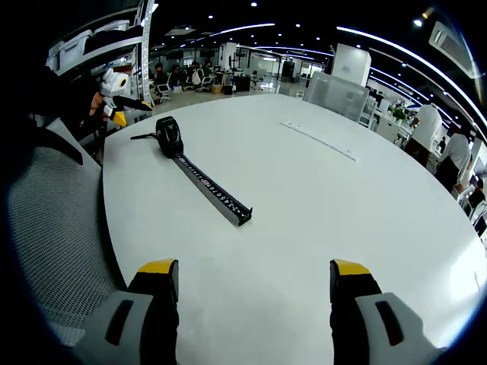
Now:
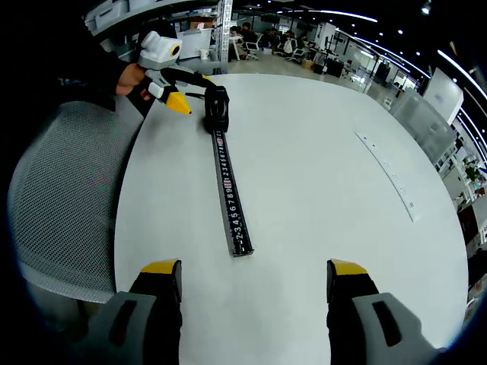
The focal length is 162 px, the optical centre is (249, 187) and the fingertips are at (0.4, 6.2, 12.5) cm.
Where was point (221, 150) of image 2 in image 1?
[186, 165]
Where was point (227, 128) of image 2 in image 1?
[183, 150]
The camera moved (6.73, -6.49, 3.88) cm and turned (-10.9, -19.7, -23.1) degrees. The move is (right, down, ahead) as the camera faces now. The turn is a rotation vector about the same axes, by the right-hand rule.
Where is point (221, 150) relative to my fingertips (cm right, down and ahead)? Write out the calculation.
Match in image 1: (186, 165)
Lens distortion: small
With the camera's turn undone = (186, 165) rotated by (10.9, 19.7, 23.1) degrees = (261, 123)
Shift in x = 261 - 221 = 40 px
Pixels from centre = 261 - 249 = 12 px
Depth = (focal length * move right - pixels from centre * move ahead) / shift = (162 * 6.73 - 12 * 3.88) / 40 = (1090.26 - 46.56) / 40 = 1043.7 / 40 = 26.1 cm
Right of the camera = (x - centre x) * depth / focal length = (221 - 249) * 26.1 / 162 = -4.5 cm
Down from the camera = (y - centre y) * depth / focal length = (150 - 187) * 26.1 / 162 = -6.0 cm
Offset = (right, down, depth) - fingertips = (-4.5, -6.0, 26.1) - (0.4, 6.2, 12.5) = (-4.9, -12.2, 13.6) cm
Between the fingers? no
